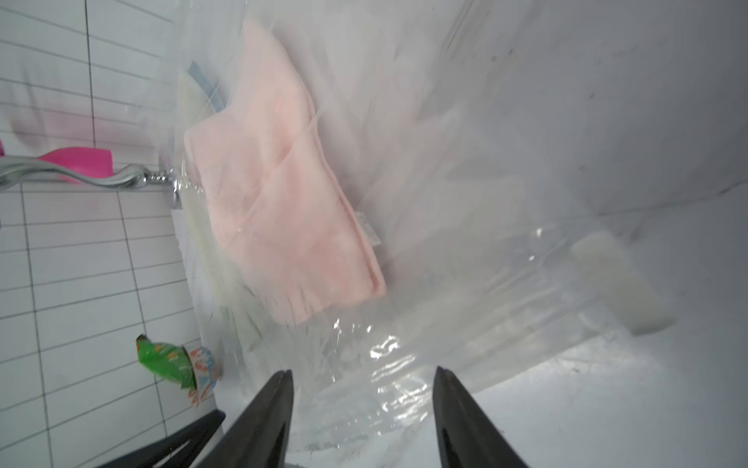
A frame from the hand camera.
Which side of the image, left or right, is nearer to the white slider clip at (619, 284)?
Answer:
Right.
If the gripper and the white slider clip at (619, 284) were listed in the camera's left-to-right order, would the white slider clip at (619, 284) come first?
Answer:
No.
